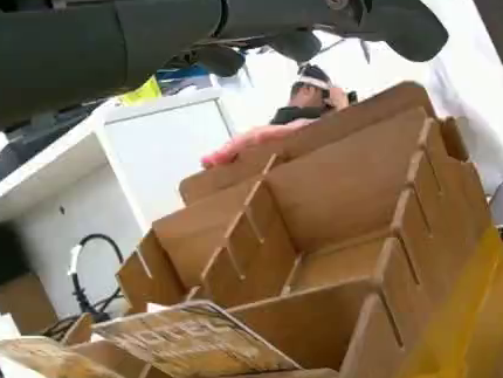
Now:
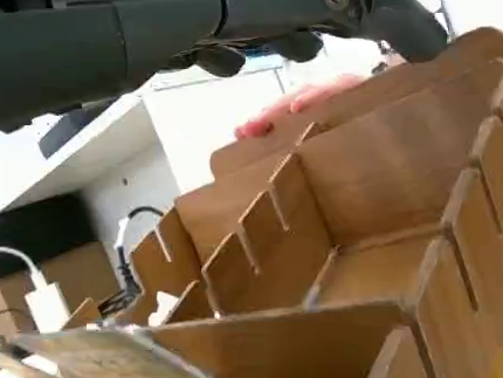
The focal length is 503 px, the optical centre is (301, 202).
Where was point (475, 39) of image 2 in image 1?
[400, 91]
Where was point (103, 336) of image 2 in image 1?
[187, 310]
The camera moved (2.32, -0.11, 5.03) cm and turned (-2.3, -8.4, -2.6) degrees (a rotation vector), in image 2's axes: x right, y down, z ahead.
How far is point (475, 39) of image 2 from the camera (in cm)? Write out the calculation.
Match in image 1: (400, 91)
Lens distortion: small
Corrected for the turn = (400, 91) rotated by (2.3, 8.4, 2.6) degrees = (487, 71)
Disparity in y = 71 − 39 = 32 px
Pixels from centre = 71 − 202 = -131 px
Depth = (focal length × move down − pixels from centre × move ahead) / disparity = (503 × (-0.11) − (-131) × 5.03) / 32 = (-55.33 − (-658.93)) / 32 = 603.6 / 32 = 18.9 cm
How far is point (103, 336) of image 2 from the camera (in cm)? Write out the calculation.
Match in image 1: (187, 310)
Lens distortion: small
Corrected for the turn = (187, 310) rotated by (2.3, 8.4, 2.6) degrees = (259, 283)
Disparity in x = 259 − 103 = 156 px
Pixels from centre = 259 − 301 = -42 px
Depth = (focal length × move right − pixels from centre × move ahead) / disparity = (503 × 2.32 − (-42) × 5.03) / 156 = (1166.96 − (-211.26)) / 156 = 1378.22 / 156 = 8.8 cm
